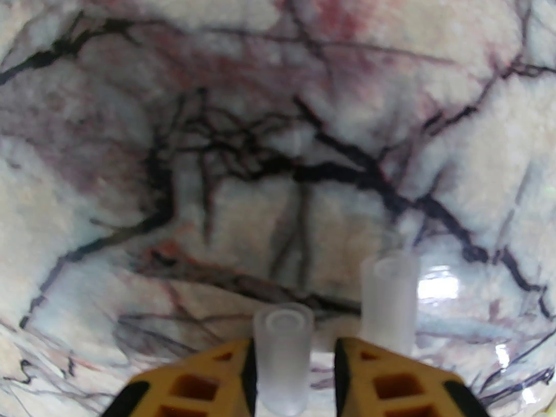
Operator: pointing at the pen cap located at (285, 326): required horizontal and vertical move
Report lengths in cm.
Robot: right: 0.2 cm, up: 1.0 cm
